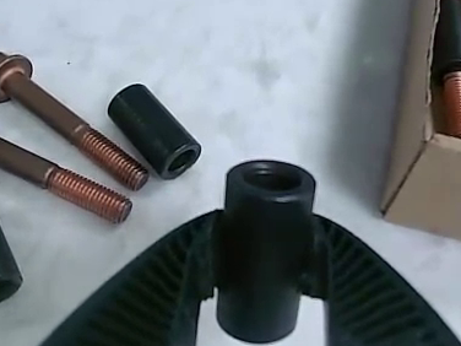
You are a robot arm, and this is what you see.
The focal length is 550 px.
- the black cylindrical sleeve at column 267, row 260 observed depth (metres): 0.118
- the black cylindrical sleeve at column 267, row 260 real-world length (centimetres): 4.1
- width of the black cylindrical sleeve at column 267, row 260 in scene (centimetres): 2.0
